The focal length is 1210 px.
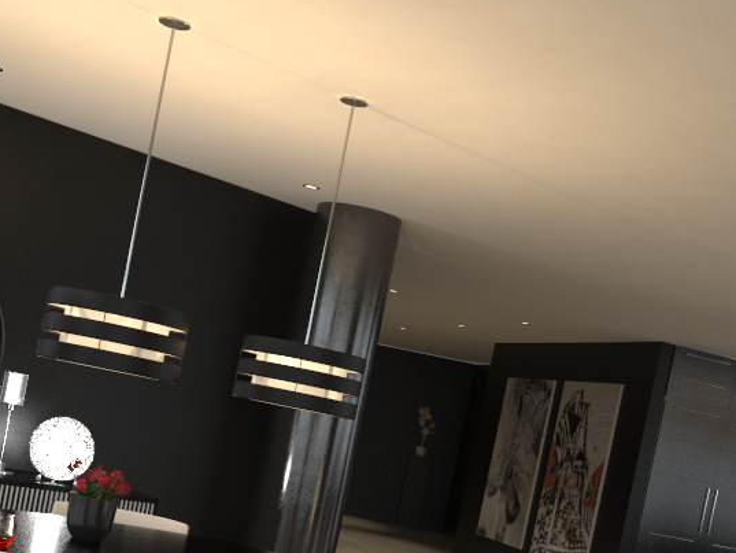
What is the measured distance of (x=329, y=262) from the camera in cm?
764

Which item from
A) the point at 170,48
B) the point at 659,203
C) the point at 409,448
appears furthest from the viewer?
the point at 409,448

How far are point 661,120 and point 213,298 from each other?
3.75 meters

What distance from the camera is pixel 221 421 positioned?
778cm

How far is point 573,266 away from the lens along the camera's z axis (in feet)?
27.2

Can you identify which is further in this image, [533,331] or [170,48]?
[533,331]

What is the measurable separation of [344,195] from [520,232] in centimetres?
108

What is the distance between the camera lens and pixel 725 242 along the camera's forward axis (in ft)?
21.5

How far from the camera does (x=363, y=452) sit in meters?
18.9

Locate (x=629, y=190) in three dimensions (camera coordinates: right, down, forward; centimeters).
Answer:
(123, -40, 585)

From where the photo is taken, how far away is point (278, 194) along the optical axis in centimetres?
784

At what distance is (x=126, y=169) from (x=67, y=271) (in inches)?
27.9

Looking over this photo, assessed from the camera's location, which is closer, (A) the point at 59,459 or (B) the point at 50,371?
(A) the point at 59,459

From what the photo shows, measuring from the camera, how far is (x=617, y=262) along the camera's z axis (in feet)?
25.6

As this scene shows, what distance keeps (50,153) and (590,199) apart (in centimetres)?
302

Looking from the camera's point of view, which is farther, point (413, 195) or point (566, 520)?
point (566, 520)

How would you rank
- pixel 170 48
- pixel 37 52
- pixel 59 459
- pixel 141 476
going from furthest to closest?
1. pixel 141 476
2. pixel 59 459
3. pixel 37 52
4. pixel 170 48

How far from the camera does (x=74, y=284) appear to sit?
23.3 ft

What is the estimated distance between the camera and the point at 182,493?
760 cm

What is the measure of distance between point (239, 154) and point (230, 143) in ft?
0.79

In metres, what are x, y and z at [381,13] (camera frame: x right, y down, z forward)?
(0.04, -0.85, 4.16)

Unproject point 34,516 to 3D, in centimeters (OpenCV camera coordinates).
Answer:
(-137, 98, 487)

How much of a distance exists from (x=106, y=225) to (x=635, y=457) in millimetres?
6070
